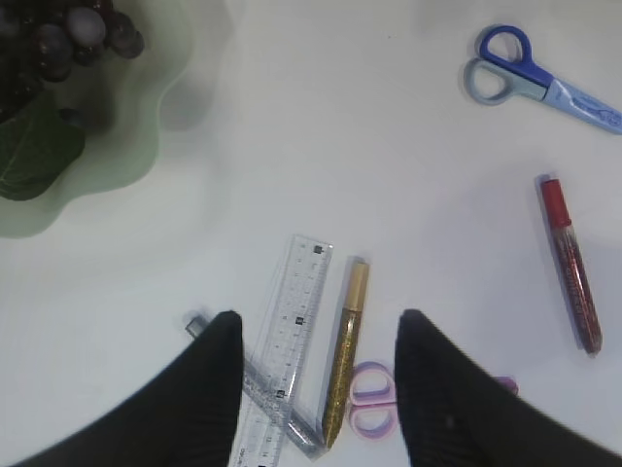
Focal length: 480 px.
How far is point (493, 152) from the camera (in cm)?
33.5
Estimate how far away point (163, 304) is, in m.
0.32
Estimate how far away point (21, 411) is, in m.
0.32
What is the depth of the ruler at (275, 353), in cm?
32.7
